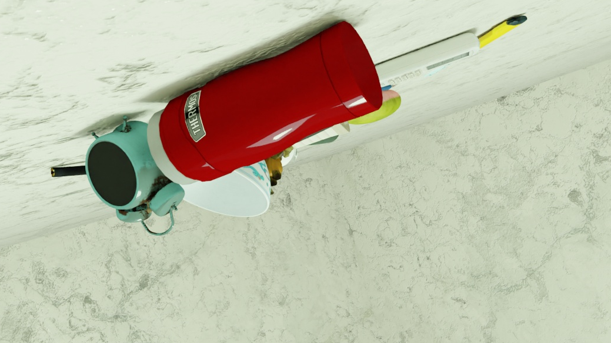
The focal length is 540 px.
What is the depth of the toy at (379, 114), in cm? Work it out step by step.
Opposite edges: (356, 124), (395, 90)
True span across the line of sight ≈ 8.7 cm
Apparent span = √((395 - 356)² + (124 - 90)²) = 52 px
Distance = focal length × true span / apparent span = 540 × 8.7 / 52 = 90.3 cm
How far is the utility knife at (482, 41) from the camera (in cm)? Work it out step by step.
Opposite edges: (432, 70), (524, 15)
True span across the line of sight ≈ 14.6 cm
Apparent span = √((524 - 432)² + (70 - 15)²) = 107 px
Distance = focal length × true span / apparent span = 540 × 14.6 / 107 = 73.7 cm
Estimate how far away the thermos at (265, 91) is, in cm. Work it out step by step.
Opposite edges: (153, 158), (372, 60)
True span across the line of sight ≈ 21.4 cm
Apparent span = √((372 - 153)² + (158 - 60)²) = 240 px
Distance = focal length × true span / apparent span = 540 × 21.4 / 240 = 48.1 cm
